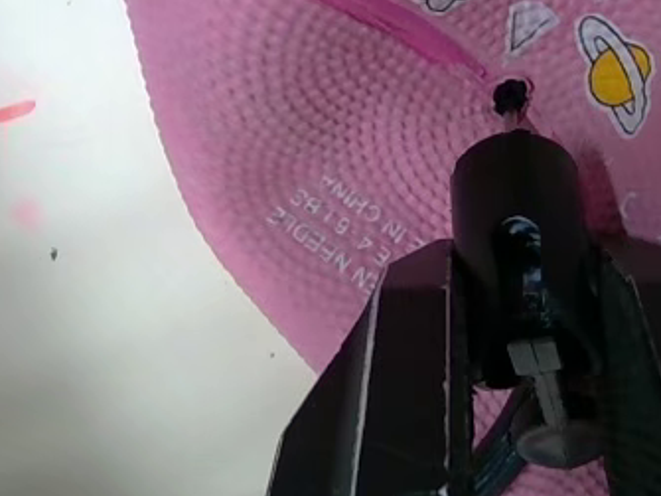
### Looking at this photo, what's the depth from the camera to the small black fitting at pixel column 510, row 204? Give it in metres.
0.089 metres.

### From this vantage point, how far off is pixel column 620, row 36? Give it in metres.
0.097 metres.

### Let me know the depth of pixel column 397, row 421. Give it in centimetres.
6.6 centimetres.

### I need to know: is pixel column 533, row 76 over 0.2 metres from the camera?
No.

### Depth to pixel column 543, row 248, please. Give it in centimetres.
8.7 centimetres.

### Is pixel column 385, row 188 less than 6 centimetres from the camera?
No.

